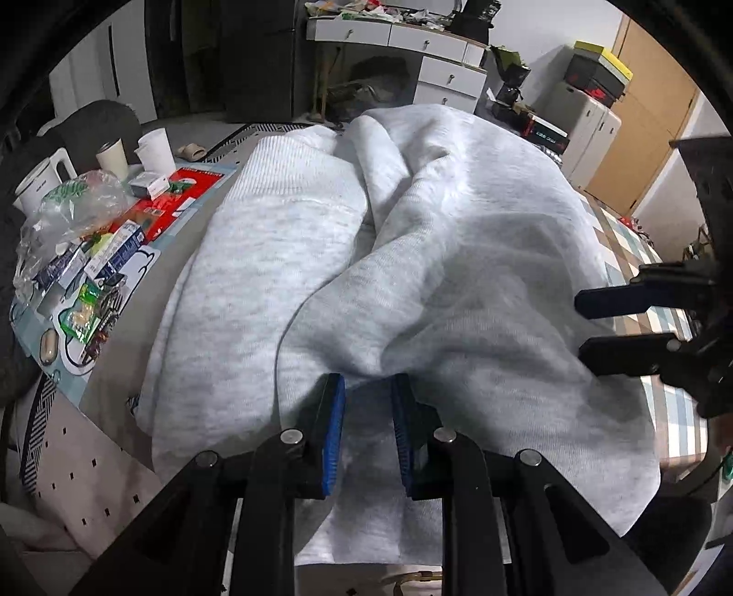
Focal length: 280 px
From the camera's viewpoint, the farther of the point at (505, 489) and the point at (572, 325) is the point at (572, 325).
The point at (391, 85) appears at a camera distance of 114.7 cm.
The range from the camera to the point at (522, 97) is 108.6 cm.
Of the pair the point at (445, 97) and the point at (248, 408), the one farther out is the point at (445, 97).
The point at (514, 113) sits 91.9 cm from the camera.
The straight-line distance between the point at (572, 325) and the point at (522, 97) is 177.3 cm.
